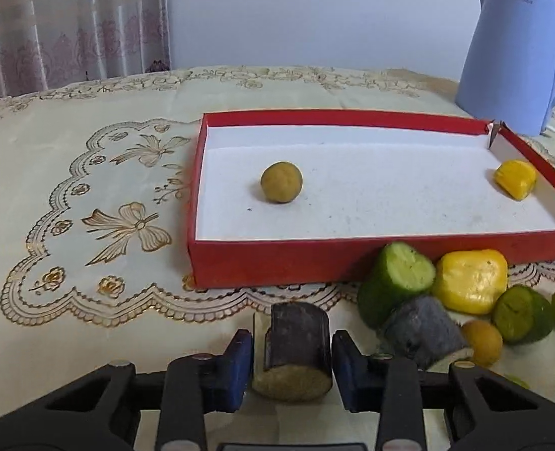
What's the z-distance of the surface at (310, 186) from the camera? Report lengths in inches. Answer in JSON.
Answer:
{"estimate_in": 11.5}
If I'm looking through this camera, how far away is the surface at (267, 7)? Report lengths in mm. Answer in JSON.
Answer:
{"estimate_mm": 1072}
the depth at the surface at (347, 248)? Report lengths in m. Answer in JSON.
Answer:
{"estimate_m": 0.192}
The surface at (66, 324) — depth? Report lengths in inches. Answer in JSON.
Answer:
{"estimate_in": 7.1}
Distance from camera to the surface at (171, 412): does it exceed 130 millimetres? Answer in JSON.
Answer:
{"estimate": false}
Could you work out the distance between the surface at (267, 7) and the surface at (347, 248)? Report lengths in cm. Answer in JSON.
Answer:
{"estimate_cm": 113.7}
